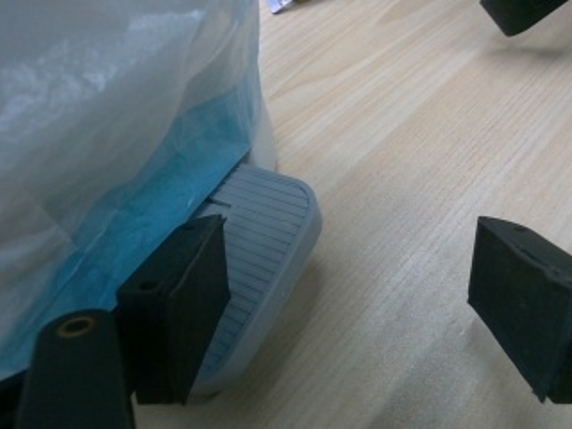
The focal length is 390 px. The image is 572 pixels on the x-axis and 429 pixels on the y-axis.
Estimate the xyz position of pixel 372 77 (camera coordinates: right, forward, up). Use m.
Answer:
(0.045, 0.196, 0.070)

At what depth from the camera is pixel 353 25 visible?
230 millimetres

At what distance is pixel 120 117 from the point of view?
7.6cm

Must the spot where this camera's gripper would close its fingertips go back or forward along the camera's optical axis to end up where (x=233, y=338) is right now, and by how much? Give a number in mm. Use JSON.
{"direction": "back", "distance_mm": 22}

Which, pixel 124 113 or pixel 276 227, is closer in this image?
pixel 124 113

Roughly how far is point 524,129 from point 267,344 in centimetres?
13.3

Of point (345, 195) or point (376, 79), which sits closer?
point (345, 195)

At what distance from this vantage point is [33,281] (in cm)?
8.0

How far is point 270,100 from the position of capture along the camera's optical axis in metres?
0.20

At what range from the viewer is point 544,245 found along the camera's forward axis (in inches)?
2.95

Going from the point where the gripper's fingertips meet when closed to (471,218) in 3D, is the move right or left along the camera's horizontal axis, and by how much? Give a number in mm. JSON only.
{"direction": "right", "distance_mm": 47}

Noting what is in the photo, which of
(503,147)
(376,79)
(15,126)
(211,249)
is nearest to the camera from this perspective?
(15,126)

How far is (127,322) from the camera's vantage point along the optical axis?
68 millimetres

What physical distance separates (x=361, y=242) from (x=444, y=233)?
2.9 centimetres

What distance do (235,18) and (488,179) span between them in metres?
0.11

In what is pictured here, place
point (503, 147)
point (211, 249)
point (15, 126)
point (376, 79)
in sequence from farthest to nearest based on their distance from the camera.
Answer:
point (376, 79) > point (503, 147) > point (211, 249) > point (15, 126)

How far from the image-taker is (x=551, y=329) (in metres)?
0.06

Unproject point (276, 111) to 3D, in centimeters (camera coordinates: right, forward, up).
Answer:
(-0.4, 19.7, 5.2)

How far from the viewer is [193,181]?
0.12 meters

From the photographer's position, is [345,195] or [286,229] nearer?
[286,229]

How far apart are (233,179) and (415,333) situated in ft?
0.24

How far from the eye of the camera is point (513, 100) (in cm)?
16.3

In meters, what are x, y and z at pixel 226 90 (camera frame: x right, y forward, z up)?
(-0.016, 0.110, 0.035)

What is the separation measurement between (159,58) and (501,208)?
119 millimetres

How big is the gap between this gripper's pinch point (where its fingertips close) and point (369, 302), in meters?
0.03

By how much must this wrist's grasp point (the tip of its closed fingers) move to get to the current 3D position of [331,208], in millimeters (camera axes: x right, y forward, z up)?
(-2, 39, 10)
